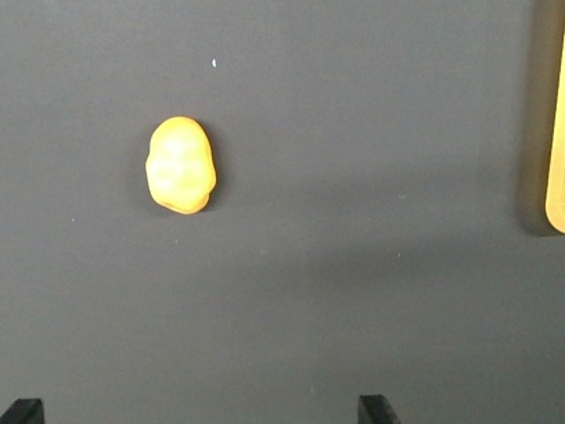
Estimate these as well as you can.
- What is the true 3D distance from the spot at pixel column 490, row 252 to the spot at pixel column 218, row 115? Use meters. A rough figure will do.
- 0.33 meters.
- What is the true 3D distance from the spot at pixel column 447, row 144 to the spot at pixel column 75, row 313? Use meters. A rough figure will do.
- 0.44 meters.
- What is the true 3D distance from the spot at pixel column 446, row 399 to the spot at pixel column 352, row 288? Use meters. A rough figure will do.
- 0.19 meters.
